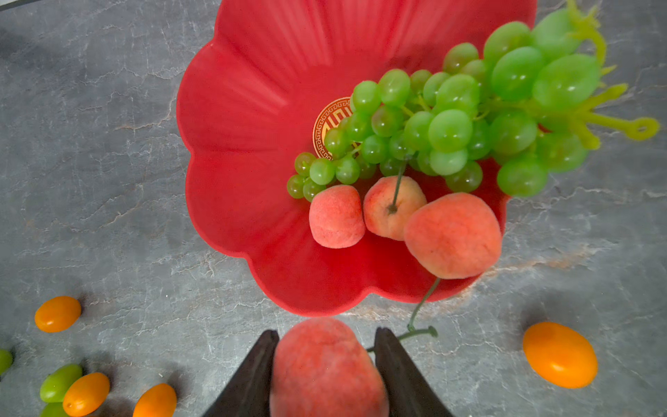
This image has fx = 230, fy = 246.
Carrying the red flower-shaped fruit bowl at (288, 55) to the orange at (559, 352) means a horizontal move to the right in the frame.
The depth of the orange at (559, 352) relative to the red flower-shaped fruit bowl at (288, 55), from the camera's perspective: closer.
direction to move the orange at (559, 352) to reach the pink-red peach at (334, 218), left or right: left
